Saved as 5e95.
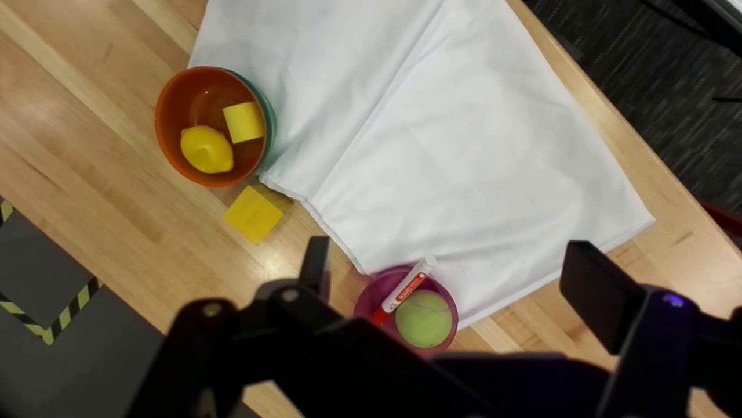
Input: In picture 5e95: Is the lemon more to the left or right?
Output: left
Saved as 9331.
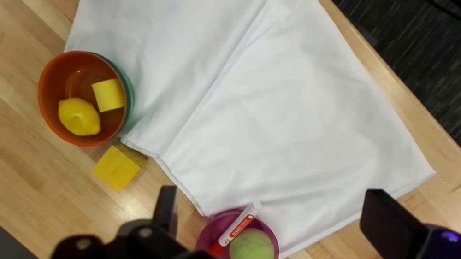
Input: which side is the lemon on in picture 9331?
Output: left
